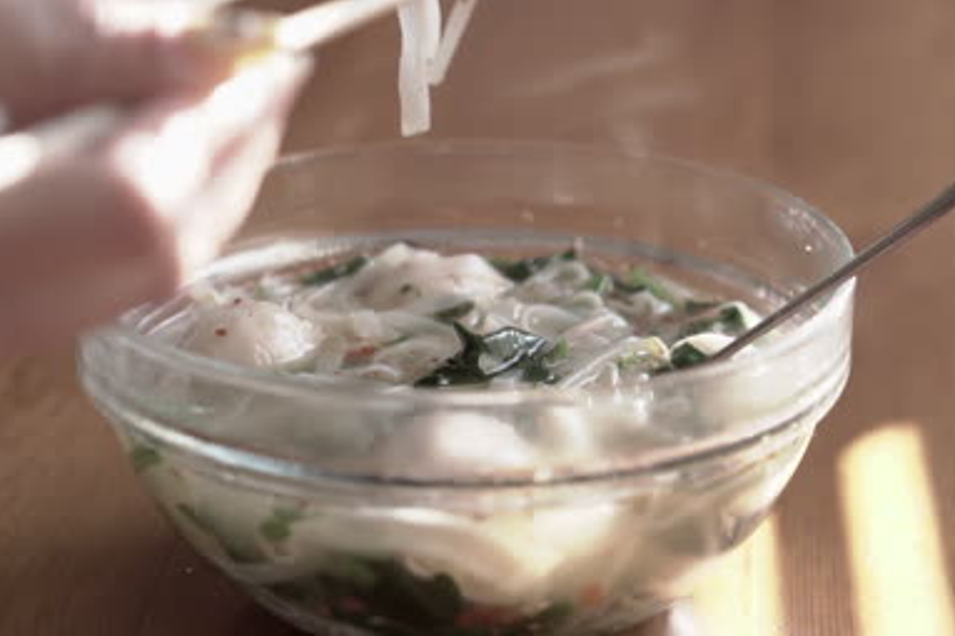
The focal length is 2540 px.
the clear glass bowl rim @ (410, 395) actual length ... 16.6 cm.
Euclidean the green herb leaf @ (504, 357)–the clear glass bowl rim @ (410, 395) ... 7.9 cm.
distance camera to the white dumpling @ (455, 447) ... 52.3 cm.
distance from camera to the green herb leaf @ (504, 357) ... 59.5 cm.
